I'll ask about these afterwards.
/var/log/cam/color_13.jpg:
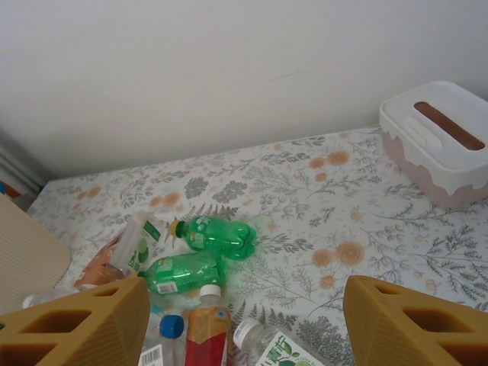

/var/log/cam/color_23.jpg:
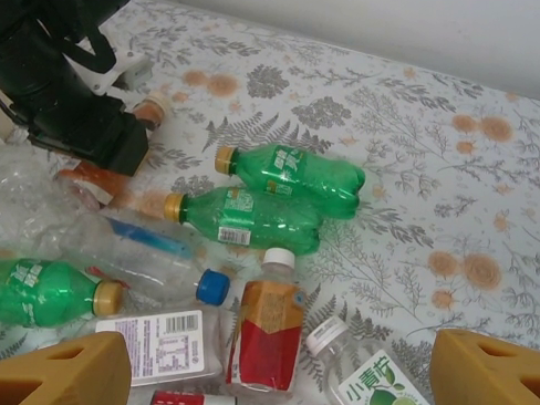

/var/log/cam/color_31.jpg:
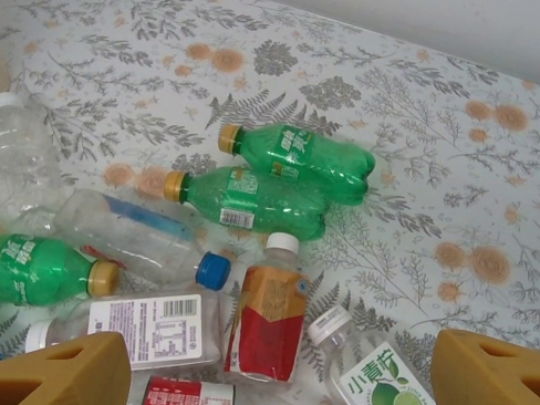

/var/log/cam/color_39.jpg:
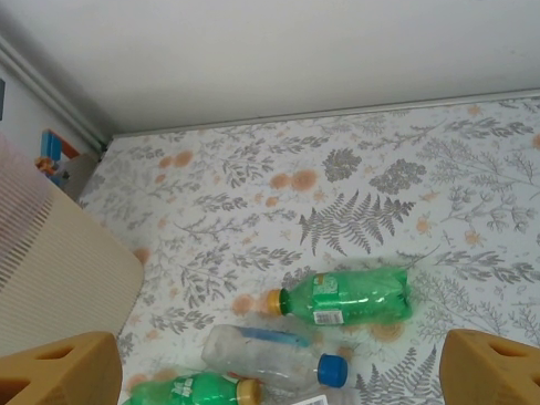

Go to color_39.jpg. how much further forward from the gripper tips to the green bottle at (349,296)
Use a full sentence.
The gripper's remaining advance to be level with the green bottle at (349,296) is 29 centimeters.
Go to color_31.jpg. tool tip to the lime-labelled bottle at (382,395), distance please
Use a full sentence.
The lime-labelled bottle at (382,395) sits 29 centimeters from the gripper's fingertips.
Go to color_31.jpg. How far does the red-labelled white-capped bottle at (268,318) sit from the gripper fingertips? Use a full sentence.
The distance separating the red-labelled white-capped bottle at (268,318) from the fingertips is 26 centimeters.
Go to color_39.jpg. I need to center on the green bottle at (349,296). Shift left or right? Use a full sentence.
The lateral correction needed for the green bottle at (349,296) is to the right.
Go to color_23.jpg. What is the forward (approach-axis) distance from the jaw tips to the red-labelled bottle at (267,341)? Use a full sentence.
For the fingertips to be even with the red-labelled bottle at (267,341), the arm must advance 20 centimeters.
